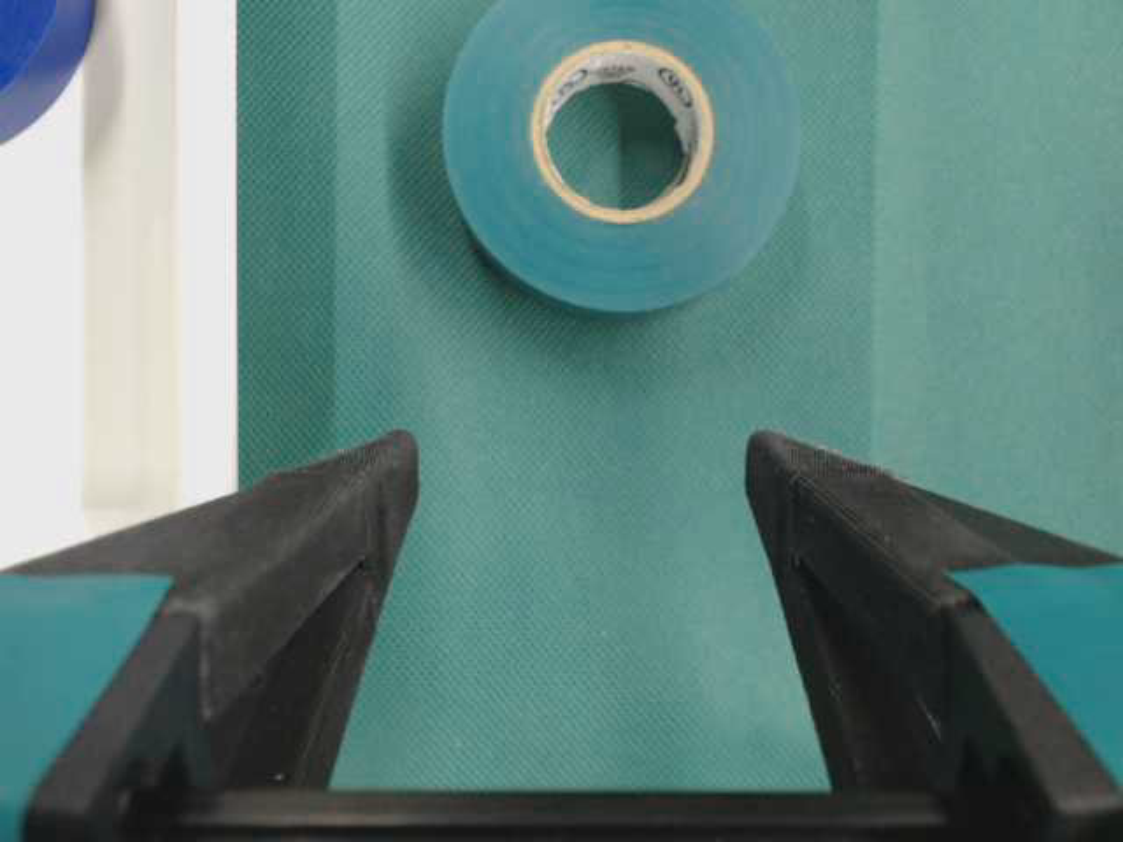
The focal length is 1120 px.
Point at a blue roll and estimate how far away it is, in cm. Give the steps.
Position in the image: (699, 53)
Edges: (446, 156), (797, 156)
Size in pixels = 797 - 446 = 351 px
Actual size: about 7.1 cm
Distance = focal length * actual size / size in pixels = 1120 * 7.1 / 351 = 22.7 cm
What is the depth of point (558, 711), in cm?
23.6
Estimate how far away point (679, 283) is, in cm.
22.3
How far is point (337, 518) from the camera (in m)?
0.129
